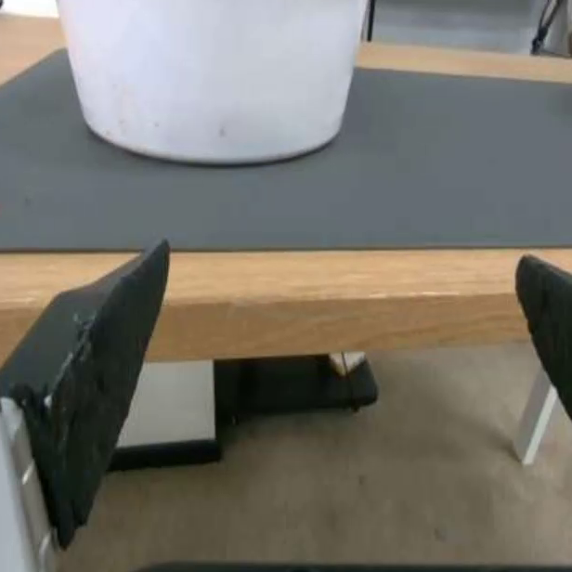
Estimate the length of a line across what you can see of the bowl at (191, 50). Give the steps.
True size ≈ 18.8 cm
Edges: (68, 50), (358, 50)
Apparent size = 358 - 68 = 290 px
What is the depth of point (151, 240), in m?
0.222
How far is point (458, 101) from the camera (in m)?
0.503
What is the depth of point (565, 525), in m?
1.078
